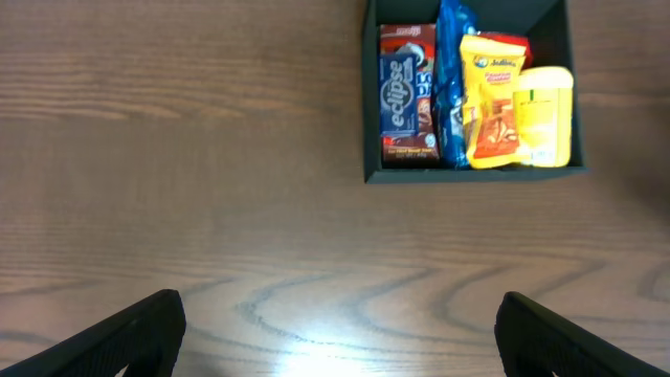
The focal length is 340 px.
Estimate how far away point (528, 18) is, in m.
0.365
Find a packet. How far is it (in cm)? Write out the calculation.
Position in the image: (492, 58)
Edge pixels: (492, 40), (495, 166)
Apparent span = √((495 − 492)² + (166 − 40)²) = 126 px
Actual span ≈ 11.8 cm
Depth = focal length × actual span / apparent span = 340 × 11.8 / 126 = 31.8 cm
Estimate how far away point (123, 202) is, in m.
0.370
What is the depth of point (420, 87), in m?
0.336
